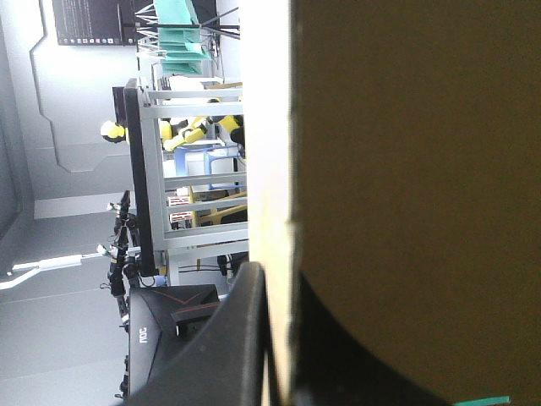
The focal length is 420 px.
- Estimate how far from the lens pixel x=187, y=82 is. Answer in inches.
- 139.6 in
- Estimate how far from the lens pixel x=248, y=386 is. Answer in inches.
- 2.5 in
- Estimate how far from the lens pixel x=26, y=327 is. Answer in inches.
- 144.6 in
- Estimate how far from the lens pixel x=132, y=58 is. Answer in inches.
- 191.3 in
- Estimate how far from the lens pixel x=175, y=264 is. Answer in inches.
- 79.4 in
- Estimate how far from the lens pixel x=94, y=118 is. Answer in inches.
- 200.2 in
